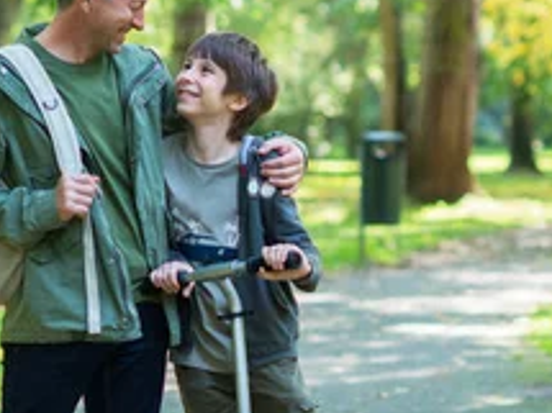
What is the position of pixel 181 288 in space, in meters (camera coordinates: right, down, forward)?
(-0.25, 0.22, 5.56)

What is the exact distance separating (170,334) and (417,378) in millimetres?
7850

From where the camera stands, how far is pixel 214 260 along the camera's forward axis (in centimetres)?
572

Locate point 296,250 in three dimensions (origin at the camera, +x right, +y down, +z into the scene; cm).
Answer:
(5, 11, 552)

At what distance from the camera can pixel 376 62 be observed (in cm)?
5749

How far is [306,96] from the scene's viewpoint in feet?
199

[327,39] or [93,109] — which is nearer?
[93,109]

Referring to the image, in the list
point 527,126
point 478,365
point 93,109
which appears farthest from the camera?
point 527,126

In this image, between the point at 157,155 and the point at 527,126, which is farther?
the point at 527,126

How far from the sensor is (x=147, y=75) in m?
5.72

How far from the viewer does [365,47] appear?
5552cm

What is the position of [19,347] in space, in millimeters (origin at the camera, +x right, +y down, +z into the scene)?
(-682, 375, 5595)

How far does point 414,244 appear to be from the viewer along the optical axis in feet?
85.0

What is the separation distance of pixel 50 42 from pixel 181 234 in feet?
2.07

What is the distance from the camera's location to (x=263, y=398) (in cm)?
575

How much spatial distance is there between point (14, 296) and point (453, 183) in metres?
29.2

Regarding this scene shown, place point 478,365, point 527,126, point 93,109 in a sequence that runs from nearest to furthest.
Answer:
point 93,109
point 478,365
point 527,126

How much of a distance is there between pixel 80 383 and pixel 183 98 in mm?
811

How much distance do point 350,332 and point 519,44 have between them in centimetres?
2824

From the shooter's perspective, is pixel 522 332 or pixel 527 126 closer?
pixel 522 332

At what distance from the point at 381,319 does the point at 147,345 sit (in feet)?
38.7

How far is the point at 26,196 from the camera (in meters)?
5.45

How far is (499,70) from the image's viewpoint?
179ft
